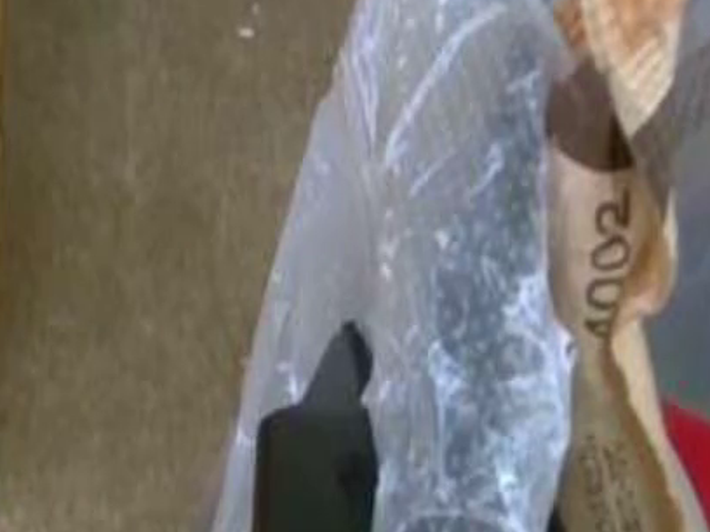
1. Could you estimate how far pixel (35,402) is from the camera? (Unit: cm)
About 44.1 cm.
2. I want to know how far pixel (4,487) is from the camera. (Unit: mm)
414 mm or so.
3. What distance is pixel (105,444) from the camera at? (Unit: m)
Maybe 0.441 m.
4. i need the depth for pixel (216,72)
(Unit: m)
0.589 m or so.
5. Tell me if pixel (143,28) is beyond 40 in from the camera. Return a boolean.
false
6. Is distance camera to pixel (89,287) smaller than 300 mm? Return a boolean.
false
